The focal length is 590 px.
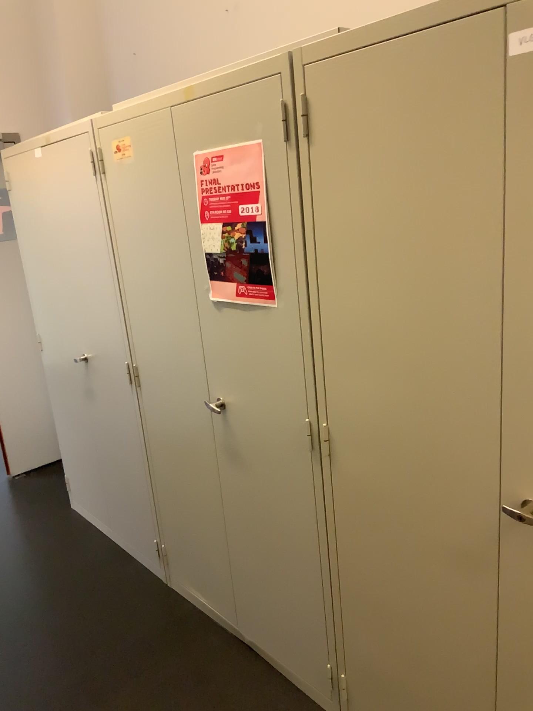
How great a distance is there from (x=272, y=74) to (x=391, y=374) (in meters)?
0.75

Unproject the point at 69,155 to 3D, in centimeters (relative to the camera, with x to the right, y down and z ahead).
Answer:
(-76, -75, 231)

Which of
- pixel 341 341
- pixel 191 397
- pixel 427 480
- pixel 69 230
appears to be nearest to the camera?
pixel 427 480

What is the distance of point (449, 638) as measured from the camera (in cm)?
139

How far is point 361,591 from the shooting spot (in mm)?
1598

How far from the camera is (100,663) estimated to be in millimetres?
2143

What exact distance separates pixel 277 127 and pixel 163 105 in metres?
0.52

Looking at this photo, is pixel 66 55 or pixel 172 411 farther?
pixel 66 55

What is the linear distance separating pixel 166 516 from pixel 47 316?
1.19 metres

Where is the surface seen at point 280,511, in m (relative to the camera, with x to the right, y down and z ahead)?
(0.05, 0.50, 1.80)

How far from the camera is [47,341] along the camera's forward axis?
9.82 feet

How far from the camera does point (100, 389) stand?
2.61 metres

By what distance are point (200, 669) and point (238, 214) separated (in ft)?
5.12

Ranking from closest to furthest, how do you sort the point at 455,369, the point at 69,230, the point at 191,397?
the point at 455,369 < the point at 191,397 < the point at 69,230

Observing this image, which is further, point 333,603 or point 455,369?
point 333,603

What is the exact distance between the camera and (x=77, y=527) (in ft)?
10.0

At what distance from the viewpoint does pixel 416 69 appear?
1.12 meters

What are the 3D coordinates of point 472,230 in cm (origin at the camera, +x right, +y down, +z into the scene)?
(39, -22, 110)

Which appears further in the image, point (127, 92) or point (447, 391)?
point (127, 92)

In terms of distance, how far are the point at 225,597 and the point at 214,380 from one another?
0.86 metres

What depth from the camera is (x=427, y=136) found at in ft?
3.70

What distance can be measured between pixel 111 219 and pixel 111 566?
1567mm

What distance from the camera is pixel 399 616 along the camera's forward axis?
150 cm
